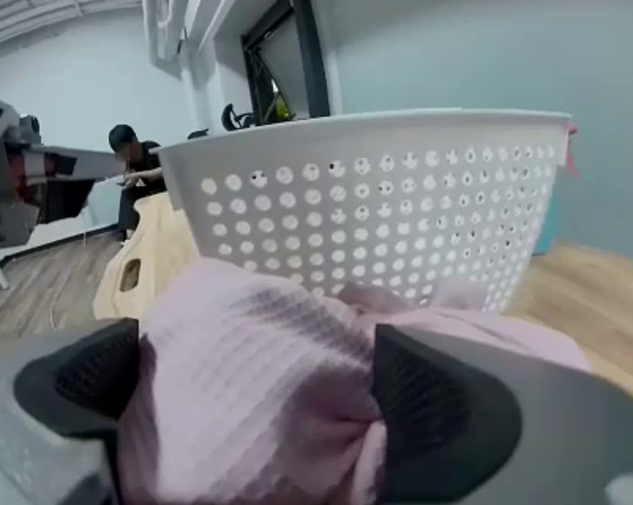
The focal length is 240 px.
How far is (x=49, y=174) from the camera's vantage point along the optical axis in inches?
4.81

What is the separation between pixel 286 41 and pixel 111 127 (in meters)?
2.361

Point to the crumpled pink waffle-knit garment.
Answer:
(250, 355)

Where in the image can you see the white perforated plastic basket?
[376,198]

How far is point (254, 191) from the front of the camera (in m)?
0.134

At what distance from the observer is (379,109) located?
3.433ft

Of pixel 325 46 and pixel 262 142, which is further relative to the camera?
pixel 325 46

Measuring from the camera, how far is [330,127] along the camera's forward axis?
0.389ft

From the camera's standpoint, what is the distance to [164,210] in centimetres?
67.8

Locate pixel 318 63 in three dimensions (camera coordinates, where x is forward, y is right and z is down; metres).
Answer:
(1.102, 0.065, -1.035)

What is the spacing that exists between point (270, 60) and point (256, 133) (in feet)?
7.190

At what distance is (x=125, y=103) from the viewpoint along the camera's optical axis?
188.9 cm

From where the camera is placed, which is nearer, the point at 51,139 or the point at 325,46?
the point at 325,46

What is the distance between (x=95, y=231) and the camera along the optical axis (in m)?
2.310

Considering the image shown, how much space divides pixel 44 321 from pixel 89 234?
1792mm

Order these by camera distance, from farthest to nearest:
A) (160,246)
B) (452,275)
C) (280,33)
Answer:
1. (280,33)
2. (160,246)
3. (452,275)

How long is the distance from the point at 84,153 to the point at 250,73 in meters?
2.185

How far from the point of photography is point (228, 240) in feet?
0.493

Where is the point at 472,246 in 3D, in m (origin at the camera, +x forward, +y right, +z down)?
(0.188, 0.126, -0.001)
